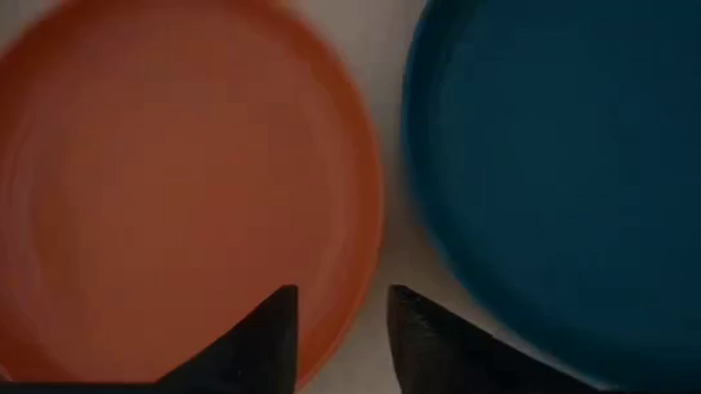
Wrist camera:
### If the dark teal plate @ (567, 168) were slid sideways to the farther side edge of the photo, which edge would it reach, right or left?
left

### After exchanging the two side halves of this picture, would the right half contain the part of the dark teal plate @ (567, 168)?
no

